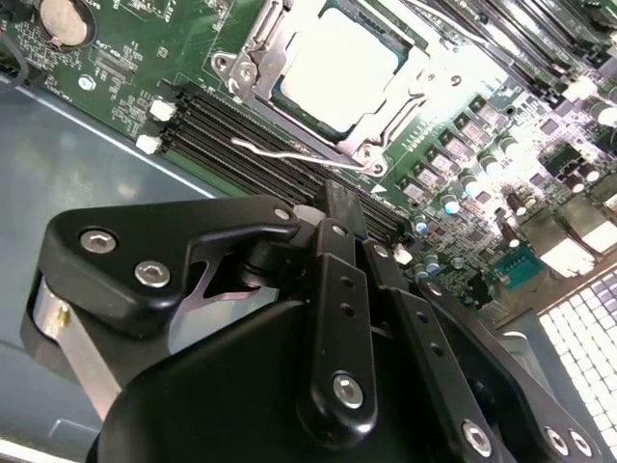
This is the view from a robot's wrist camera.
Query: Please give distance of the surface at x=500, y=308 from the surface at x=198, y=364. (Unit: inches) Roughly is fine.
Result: approximately 8 in
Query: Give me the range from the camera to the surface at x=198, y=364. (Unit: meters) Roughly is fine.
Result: approximately 0.06 m
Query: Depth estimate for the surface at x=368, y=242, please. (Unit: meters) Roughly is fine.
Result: approximately 0.13 m
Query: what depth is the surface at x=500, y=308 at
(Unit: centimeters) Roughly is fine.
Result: approximately 22 cm
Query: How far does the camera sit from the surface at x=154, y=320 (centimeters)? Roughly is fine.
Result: approximately 7 cm
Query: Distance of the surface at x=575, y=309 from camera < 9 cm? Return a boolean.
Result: false
